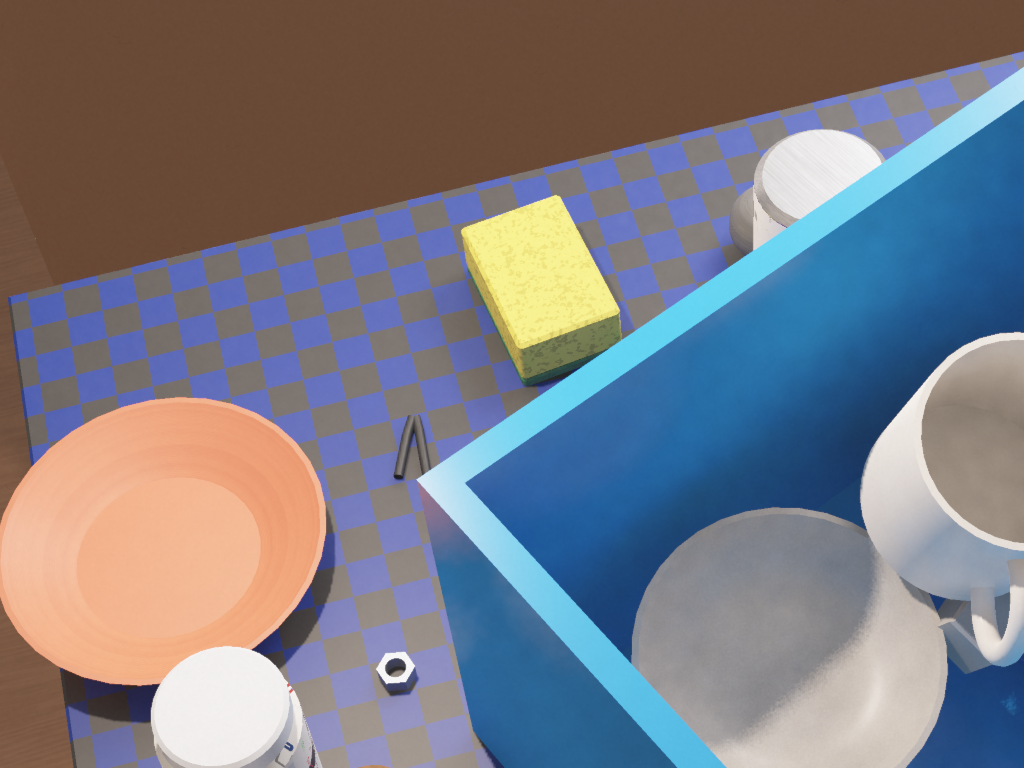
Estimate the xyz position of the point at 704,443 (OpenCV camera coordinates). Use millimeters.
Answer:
(85, 26, 1012)

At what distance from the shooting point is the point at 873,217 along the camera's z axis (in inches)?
38.36

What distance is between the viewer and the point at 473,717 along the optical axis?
1068 millimetres

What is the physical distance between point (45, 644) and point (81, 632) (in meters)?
0.022

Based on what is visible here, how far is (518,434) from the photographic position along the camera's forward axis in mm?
914

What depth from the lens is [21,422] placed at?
2378 mm

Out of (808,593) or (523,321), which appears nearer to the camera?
(808,593)

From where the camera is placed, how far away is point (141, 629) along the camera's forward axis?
1128 millimetres

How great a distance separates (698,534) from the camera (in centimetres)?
100.8

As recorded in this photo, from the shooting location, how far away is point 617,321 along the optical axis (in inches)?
46.48

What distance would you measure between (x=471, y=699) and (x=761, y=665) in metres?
0.136

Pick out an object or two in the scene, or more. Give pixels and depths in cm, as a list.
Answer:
- mug [970, 482]: 99.9 cm
- nut [394, 662]: 110.5 cm

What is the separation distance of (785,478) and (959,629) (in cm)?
13.7

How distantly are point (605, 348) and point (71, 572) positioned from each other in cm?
29.5

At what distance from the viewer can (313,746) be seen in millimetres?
1015

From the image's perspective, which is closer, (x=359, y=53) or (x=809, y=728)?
(x=809, y=728)

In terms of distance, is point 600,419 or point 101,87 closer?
point 600,419

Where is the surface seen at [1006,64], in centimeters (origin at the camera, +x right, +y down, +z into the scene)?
(27.8, -18.0, 129.5)
